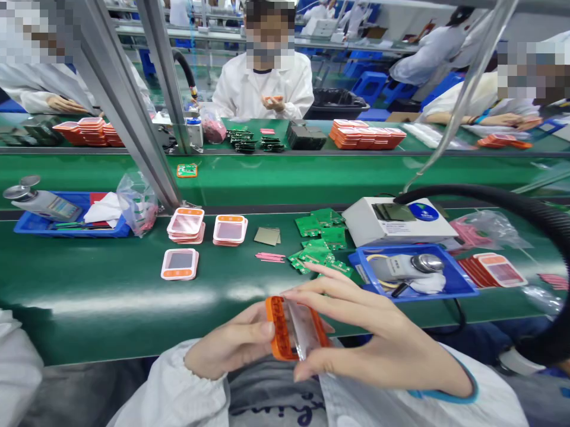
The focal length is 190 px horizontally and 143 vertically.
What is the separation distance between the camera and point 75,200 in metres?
0.37

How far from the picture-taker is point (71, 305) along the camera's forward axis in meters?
0.28

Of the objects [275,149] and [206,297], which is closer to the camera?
[206,297]

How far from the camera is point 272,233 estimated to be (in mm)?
478

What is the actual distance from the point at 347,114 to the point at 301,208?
1.21 m

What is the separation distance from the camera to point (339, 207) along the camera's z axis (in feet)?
1.95

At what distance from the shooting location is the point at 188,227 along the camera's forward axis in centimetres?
36.0

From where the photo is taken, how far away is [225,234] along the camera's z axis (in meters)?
0.37

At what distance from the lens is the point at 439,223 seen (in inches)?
19.22

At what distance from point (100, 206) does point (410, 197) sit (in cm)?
67.6

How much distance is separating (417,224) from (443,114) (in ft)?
3.57

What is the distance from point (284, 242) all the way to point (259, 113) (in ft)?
3.25

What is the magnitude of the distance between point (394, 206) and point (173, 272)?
19.72 inches

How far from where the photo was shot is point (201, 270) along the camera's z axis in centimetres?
38.4

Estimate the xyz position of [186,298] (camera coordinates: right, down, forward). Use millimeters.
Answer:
(-191, 221, 337)

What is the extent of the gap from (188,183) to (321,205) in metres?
0.60

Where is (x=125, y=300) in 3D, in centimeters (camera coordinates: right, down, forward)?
(-30.2, 22.2, 30.7)

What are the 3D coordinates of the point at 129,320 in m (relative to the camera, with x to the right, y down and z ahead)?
(-0.275, 0.254, 0.286)

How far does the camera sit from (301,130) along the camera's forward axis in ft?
2.45
